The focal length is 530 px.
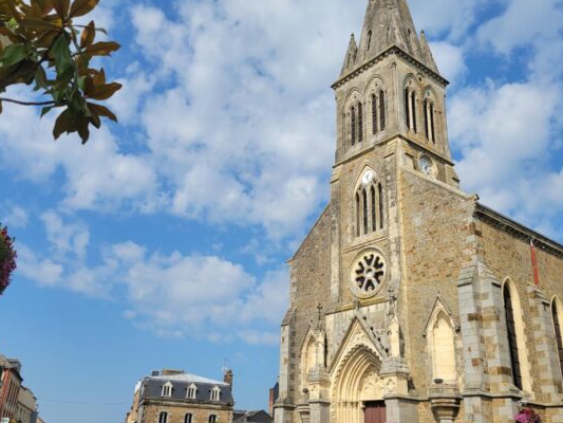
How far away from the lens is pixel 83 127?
3.21 metres

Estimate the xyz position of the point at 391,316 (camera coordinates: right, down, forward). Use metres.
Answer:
(4.31, 4.12, 20.44)

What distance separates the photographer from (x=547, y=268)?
22.7m

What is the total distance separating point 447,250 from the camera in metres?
19.9

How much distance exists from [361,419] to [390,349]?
143 inches

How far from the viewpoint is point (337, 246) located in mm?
24876

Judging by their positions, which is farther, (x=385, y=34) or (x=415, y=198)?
(x=385, y=34)

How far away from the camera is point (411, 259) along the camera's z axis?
21.2 m

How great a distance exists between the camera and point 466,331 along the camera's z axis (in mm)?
17749

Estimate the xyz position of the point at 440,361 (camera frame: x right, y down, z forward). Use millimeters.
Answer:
(5768, 5396, 18763)

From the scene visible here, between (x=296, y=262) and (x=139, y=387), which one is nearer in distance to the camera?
(x=296, y=262)

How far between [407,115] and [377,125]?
148 centimetres

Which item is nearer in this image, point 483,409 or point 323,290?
point 483,409

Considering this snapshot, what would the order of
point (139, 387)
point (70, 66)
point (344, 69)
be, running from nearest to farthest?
1. point (70, 66)
2. point (344, 69)
3. point (139, 387)

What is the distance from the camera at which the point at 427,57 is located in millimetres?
28055

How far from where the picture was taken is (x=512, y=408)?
1629 cm

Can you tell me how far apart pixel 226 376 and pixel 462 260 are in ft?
133

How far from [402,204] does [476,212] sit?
3.75m

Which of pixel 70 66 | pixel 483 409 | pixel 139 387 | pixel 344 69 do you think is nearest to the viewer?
pixel 70 66

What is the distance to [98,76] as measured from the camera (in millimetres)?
3221

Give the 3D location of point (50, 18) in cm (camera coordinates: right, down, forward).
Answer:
(-128, -107, 297)

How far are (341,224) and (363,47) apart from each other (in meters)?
10.1

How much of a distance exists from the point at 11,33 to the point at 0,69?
0.23 m
